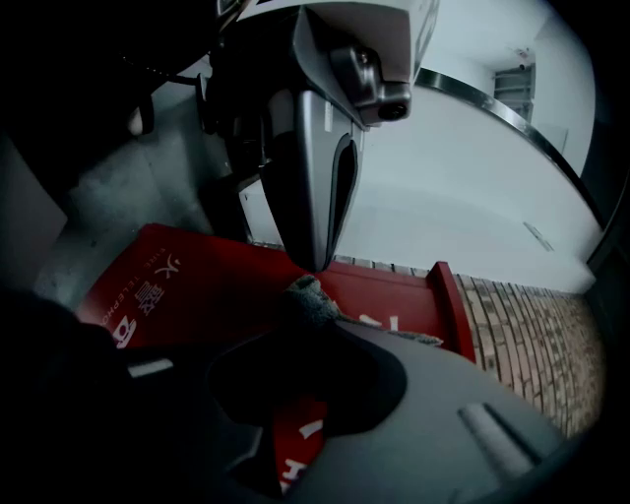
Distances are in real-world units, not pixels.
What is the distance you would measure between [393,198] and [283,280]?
1.211 feet

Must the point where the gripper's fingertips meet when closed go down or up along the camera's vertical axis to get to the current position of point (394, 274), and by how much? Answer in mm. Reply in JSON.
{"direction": "up", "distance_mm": 22}

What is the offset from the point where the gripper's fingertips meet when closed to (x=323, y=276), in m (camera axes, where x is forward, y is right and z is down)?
(0.048, 0.018, -0.022)

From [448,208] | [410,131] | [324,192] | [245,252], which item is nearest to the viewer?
[324,192]

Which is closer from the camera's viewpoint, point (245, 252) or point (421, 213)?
point (245, 252)

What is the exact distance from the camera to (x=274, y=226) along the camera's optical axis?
0.46 m

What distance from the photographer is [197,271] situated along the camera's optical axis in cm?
15.8

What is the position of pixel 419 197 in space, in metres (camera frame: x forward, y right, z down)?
(0.365, 0.308, -0.142)

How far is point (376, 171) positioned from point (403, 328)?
417 mm

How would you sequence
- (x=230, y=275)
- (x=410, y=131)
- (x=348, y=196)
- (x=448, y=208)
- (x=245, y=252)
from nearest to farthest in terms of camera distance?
(x=348, y=196), (x=230, y=275), (x=245, y=252), (x=410, y=131), (x=448, y=208)

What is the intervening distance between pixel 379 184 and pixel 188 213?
58.2 centimetres

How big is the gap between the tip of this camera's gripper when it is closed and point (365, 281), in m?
0.08

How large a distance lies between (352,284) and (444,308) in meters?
0.10

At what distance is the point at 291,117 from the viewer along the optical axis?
0.04m

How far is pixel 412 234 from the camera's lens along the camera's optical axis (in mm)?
363

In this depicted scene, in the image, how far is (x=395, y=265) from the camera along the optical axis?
0.42m

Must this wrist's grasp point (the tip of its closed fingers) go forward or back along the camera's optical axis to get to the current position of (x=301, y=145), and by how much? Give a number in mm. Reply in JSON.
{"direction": "back", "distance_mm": 59}

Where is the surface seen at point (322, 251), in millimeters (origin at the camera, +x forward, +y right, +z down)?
(91, 6, 3)

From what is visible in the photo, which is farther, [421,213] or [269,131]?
[421,213]

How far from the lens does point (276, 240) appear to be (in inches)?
19.65

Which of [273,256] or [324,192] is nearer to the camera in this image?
[324,192]

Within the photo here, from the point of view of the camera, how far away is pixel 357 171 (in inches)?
4.11

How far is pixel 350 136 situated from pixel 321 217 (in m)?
0.05

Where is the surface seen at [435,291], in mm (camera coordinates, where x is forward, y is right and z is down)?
(132, 134, 50)

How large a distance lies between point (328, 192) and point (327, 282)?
0.328 ft

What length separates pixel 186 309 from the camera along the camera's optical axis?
12.1cm

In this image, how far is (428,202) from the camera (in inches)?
14.09
